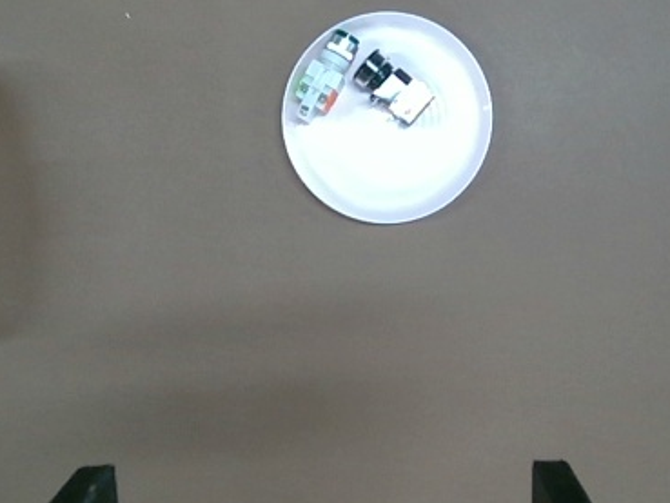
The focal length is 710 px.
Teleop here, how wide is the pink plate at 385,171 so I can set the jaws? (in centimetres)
18.5 centimetres
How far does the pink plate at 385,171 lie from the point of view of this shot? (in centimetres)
Roughly 63.0 centimetres from the viewpoint.
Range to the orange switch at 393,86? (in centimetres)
61.8 centimetres from the camera.
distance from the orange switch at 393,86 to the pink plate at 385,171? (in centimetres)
My estimate is 7.5 centimetres.
